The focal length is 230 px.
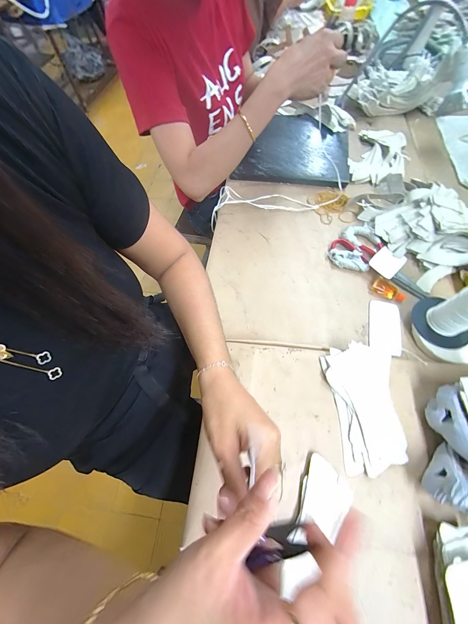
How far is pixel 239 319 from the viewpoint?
0.464 meters

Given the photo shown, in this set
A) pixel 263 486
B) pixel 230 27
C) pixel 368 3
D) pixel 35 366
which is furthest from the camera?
pixel 368 3

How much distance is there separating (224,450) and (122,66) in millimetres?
630

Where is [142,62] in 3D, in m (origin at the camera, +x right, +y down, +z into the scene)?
(-0.161, -0.437, 0.409)

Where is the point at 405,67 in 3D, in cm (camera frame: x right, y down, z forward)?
(58.0, -82.7, 79.1)

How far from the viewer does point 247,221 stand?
22.49 inches

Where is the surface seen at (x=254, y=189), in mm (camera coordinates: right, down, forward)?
(55, -328, 627)

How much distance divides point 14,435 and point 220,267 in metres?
0.419

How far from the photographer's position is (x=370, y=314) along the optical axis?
1.498 ft

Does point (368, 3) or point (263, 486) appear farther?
point (368, 3)

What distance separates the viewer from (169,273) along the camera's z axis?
0.315m

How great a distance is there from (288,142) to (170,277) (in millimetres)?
614

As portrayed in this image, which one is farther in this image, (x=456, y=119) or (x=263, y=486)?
(x=456, y=119)

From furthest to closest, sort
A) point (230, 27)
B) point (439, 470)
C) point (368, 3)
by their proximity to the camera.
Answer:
point (368, 3) → point (230, 27) → point (439, 470)

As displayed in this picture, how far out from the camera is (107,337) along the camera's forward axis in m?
0.214

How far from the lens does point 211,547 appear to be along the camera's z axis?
0.133m

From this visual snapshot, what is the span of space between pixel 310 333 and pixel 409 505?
0.862 feet

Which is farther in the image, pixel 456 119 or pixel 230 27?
pixel 456 119

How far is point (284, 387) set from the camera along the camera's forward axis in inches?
14.60

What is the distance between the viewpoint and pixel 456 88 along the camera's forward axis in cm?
56.0

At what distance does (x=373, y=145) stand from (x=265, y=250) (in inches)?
19.12

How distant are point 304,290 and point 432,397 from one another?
265mm

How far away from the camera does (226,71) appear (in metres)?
0.523
